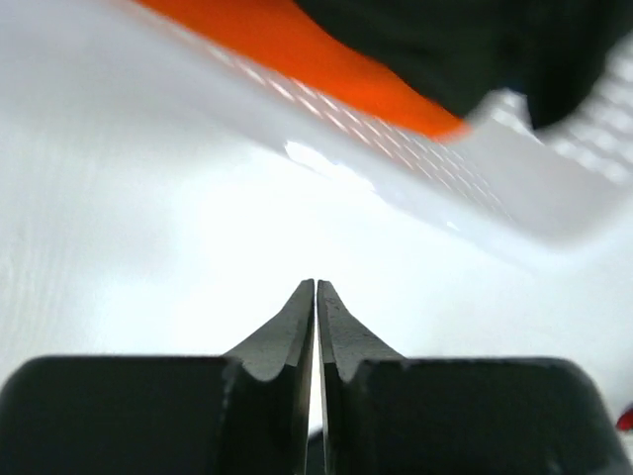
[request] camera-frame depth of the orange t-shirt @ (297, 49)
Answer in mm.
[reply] 194
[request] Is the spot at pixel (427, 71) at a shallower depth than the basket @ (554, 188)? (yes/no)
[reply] yes
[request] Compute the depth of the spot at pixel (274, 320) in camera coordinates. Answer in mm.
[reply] 102
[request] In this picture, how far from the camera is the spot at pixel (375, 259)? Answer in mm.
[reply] 291
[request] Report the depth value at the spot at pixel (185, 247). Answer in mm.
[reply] 243
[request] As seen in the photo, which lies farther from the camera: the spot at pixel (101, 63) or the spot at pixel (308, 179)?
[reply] spot at pixel (308, 179)
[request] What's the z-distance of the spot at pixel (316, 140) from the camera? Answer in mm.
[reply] 229
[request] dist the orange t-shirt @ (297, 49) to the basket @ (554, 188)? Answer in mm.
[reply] 231
